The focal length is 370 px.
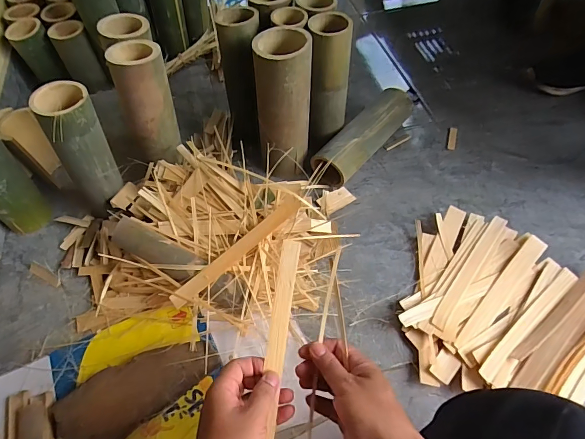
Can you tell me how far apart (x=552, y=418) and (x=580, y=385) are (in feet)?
1.00

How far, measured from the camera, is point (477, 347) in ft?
2.05

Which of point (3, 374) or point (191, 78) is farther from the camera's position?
point (191, 78)

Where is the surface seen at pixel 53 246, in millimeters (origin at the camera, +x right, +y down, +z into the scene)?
(-480, 54, 711)

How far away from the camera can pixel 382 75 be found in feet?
3.50

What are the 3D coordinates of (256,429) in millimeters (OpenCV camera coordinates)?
(-34, 194, 345)

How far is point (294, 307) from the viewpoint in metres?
0.65

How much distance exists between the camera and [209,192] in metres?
0.67

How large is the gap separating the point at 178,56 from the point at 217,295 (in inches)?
28.90

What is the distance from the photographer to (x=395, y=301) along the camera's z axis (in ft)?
2.22

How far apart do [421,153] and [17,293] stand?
87.9 centimetres

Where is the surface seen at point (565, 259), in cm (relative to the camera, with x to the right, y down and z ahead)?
(50.0, 7.4, 74.3)

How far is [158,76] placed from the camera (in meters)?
0.61

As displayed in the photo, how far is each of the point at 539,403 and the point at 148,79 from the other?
67.0 cm

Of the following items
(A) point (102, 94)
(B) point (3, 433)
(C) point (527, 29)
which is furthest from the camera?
(C) point (527, 29)

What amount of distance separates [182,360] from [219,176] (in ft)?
1.07

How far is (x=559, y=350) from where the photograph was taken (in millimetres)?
623

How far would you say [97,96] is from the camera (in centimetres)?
93.9

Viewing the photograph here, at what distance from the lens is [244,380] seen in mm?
416

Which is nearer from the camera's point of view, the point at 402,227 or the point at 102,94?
the point at 402,227

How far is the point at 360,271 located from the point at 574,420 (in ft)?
1.19

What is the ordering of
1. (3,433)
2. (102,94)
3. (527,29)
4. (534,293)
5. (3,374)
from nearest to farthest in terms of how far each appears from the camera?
(3,433) < (3,374) < (534,293) < (102,94) < (527,29)
